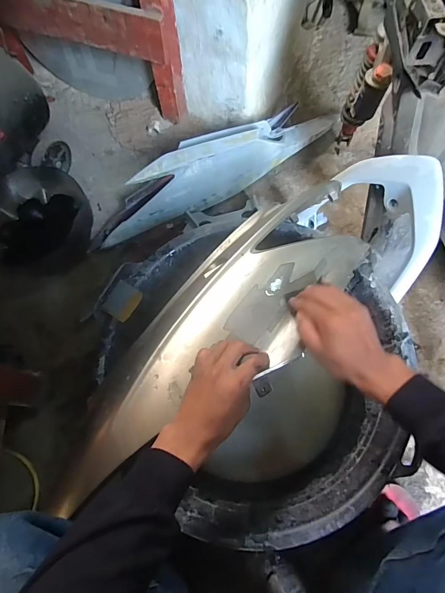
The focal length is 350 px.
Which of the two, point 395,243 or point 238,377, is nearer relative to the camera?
point 238,377

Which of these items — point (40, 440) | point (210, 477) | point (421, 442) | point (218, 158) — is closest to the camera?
point (421, 442)

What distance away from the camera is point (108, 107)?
98.4 centimetres

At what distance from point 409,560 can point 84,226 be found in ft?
2.786

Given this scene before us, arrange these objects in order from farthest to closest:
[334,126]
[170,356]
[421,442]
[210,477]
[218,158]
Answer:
1. [334,126]
2. [218,158]
3. [210,477]
4. [170,356]
5. [421,442]

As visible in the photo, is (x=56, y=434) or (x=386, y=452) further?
(x=56, y=434)

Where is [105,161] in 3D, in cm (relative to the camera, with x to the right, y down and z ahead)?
(-31.9, -36.8, 95.4)

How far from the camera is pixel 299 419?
594 mm

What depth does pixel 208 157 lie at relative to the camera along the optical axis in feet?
2.570

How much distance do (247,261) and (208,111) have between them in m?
0.601

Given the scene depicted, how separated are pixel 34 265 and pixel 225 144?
0.525m

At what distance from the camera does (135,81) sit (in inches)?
35.71

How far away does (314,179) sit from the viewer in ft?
2.999

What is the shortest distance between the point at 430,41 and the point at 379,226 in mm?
310

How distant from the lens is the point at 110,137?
3.178 ft

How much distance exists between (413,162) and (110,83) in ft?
2.618

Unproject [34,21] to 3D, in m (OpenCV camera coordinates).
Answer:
(-0.428, -0.625, 0.797)

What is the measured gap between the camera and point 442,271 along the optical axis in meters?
0.808

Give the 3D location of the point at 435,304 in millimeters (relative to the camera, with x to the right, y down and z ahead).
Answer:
(488, 19, 802)

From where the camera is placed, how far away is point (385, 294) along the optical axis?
53.5 centimetres

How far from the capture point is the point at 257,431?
1.927 ft

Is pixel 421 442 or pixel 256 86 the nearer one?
pixel 421 442

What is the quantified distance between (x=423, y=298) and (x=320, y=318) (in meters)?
0.527
